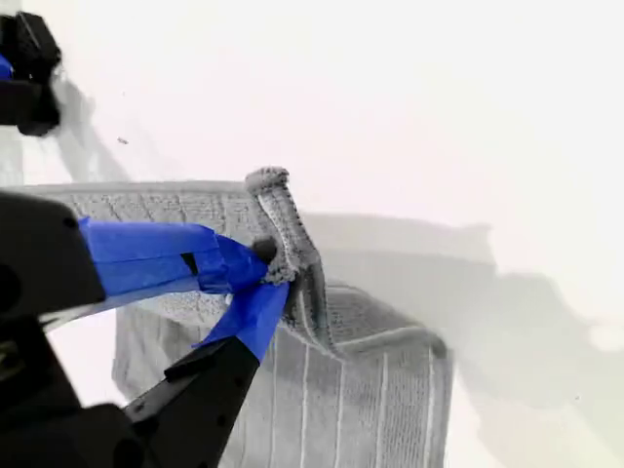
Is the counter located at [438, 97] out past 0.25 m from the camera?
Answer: no
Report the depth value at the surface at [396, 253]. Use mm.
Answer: 218 mm
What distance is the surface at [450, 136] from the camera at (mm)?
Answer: 193 mm
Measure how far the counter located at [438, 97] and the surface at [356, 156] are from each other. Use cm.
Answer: 5.0 cm
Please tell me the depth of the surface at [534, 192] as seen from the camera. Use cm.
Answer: 17.5 cm
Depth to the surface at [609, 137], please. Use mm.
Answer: 157 mm
